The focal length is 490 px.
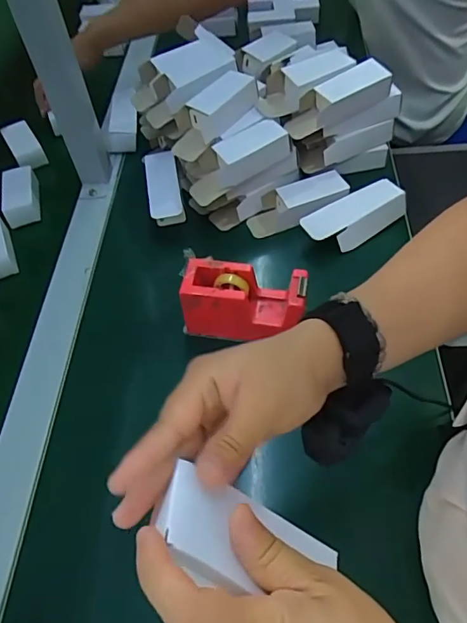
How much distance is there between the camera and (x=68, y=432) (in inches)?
30.56

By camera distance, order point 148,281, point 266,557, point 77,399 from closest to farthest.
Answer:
point 266,557
point 148,281
point 77,399

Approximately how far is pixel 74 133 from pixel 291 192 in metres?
0.31

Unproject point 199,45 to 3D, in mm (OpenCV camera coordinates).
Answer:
(-48, -377, 687)

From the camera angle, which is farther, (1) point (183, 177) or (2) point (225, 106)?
(1) point (183, 177)

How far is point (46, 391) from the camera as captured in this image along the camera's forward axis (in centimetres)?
77.0

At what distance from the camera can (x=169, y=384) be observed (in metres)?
0.81

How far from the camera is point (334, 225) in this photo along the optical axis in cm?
59.3

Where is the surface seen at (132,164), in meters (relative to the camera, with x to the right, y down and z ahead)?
(-0.155, -0.227, 0.749)

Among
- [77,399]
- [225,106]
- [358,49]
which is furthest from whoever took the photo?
[358,49]

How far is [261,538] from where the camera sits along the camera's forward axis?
0.22m

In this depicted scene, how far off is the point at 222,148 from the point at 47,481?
1.860ft

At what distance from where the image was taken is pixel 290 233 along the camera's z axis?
630mm

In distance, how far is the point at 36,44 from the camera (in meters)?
0.57

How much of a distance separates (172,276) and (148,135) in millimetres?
219

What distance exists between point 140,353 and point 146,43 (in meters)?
0.48

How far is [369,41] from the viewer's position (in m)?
0.87

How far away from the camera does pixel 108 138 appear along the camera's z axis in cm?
73.7

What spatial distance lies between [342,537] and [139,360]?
44.6 centimetres

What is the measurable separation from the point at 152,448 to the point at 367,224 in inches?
18.07

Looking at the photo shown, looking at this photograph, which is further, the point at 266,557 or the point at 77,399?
the point at 77,399

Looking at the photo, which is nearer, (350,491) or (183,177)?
(350,491)

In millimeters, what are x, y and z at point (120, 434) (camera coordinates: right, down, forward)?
(-188, 204, 806)
